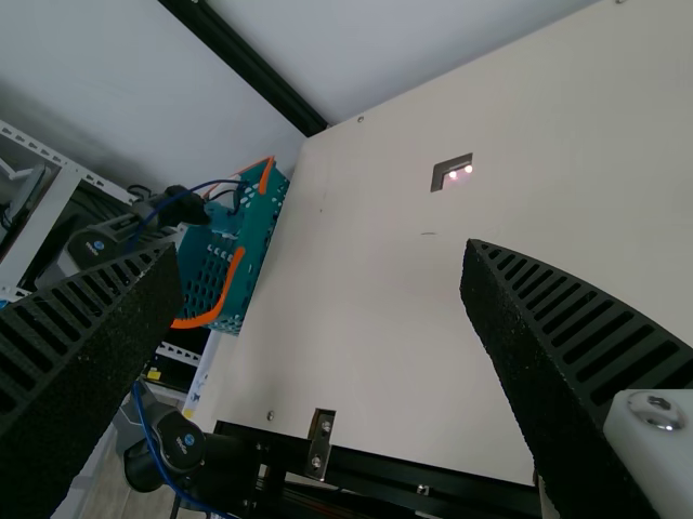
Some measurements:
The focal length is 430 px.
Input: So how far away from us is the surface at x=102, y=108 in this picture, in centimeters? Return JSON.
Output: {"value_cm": 109}
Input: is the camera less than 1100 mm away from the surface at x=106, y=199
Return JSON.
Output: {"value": false}
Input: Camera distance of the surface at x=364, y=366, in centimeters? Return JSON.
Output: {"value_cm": 54}
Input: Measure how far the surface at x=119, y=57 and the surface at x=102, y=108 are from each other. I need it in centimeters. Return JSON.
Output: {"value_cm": 23}
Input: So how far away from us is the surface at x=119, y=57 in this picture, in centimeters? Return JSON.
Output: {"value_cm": 92}
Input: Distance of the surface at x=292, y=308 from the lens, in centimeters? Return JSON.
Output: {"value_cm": 69}
